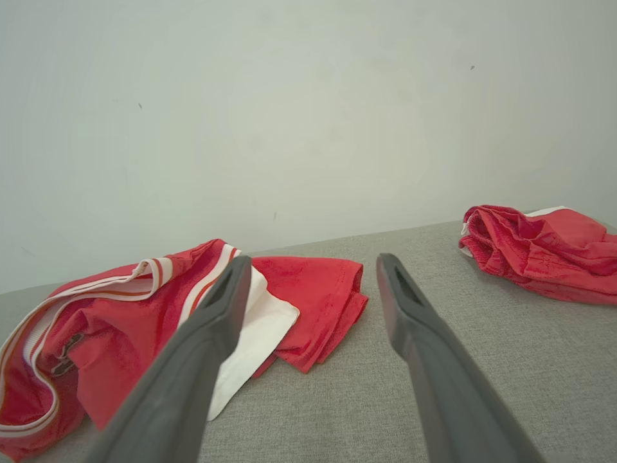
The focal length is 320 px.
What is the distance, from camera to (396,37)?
1.657 feet

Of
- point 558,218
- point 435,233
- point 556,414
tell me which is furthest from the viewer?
point 435,233

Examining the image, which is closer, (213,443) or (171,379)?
(171,379)

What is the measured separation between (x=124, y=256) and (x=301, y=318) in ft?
1.910

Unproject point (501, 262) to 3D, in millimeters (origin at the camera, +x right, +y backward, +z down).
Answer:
(177, -275, 28)

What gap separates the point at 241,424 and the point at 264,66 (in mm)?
521

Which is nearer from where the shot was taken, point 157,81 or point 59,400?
point 59,400

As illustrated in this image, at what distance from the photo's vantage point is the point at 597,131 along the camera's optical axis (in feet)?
1.694

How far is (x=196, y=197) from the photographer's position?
24.75 inches

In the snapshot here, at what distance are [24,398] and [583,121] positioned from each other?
79.7 cm

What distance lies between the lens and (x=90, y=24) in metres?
0.541

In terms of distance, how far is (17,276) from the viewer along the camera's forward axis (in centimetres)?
73.5

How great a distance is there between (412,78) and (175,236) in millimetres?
533

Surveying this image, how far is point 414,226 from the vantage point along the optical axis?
1.991 ft

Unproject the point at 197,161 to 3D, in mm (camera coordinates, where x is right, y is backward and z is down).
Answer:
(-204, -604, -130)

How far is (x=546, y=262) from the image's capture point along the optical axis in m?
0.248

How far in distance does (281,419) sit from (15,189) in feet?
2.508

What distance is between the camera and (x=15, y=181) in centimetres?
65.2

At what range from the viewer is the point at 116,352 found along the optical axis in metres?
0.226

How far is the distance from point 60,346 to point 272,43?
50.4cm

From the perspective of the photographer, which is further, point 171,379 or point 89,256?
point 89,256

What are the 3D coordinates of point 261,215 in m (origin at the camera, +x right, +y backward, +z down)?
(-0.092, -0.630, -0.033)

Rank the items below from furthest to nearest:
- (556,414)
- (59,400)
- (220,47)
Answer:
(220,47), (59,400), (556,414)
